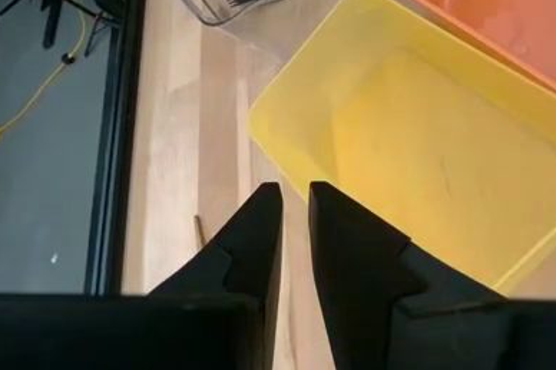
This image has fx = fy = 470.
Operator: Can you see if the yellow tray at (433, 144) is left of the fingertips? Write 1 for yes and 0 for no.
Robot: 0
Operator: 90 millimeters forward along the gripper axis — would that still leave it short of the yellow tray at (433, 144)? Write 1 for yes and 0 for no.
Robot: 1
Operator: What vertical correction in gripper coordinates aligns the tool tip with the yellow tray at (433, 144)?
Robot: 65 millimeters down
